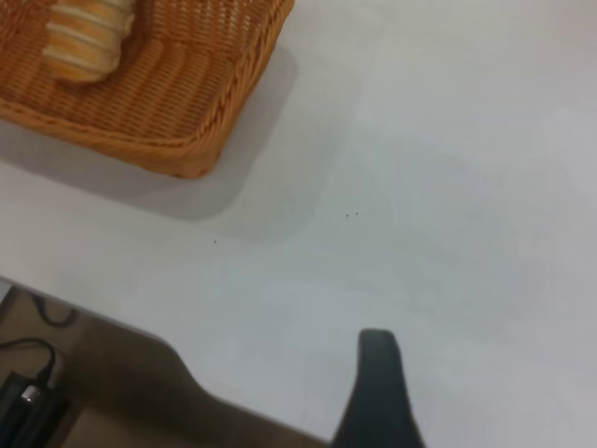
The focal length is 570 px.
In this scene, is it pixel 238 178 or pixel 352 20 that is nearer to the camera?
pixel 238 178

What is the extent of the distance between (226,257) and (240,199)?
0.052m

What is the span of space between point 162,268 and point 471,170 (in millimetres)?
267

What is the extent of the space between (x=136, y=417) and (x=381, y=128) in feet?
3.026

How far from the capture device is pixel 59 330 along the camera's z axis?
1.258m

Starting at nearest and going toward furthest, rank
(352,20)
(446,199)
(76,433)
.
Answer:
(446,199) < (352,20) < (76,433)

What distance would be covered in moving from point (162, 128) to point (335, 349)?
231 millimetres

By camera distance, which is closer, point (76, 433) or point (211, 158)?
point (211, 158)

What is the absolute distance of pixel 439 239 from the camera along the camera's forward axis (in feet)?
1.483

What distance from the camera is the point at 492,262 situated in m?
0.444

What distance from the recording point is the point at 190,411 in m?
1.184

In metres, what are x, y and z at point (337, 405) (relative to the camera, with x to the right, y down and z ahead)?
(0.030, 0.123, 0.395)

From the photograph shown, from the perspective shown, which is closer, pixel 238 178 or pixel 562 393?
pixel 562 393

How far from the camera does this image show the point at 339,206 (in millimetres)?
464

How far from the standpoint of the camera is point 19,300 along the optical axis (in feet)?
4.229

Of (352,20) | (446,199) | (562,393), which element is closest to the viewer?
(562,393)

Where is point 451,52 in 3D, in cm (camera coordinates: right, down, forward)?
(14.8, -16.5, 53.8)

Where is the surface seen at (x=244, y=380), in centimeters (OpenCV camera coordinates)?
(-3.4, 10.8, 40.2)

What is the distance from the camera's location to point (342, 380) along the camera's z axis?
0.403 metres

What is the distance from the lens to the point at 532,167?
483 mm

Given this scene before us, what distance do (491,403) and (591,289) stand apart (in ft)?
0.402

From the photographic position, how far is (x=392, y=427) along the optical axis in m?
0.088

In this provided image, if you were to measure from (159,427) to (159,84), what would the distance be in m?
0.873
